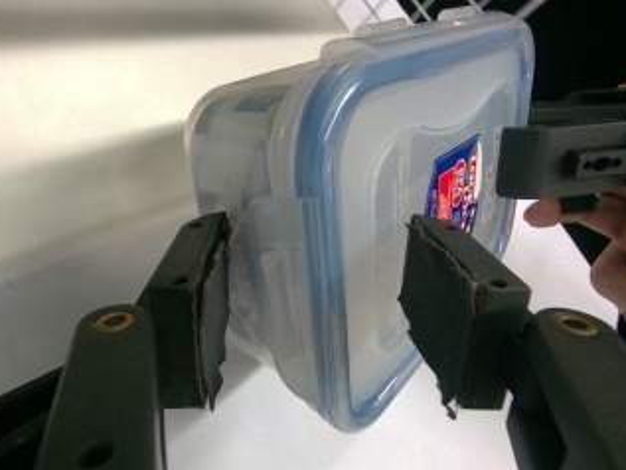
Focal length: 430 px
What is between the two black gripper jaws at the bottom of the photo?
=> Part of a clear plastic container with a lid is between the jaws.
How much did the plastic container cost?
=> The photo doesn't show a price, so I can't tell what it cost.
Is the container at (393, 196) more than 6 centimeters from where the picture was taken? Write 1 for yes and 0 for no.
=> 1
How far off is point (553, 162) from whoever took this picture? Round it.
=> 15 centimeters.
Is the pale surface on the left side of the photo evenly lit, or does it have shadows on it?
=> It has shadows on it, with brighter and darker areas.
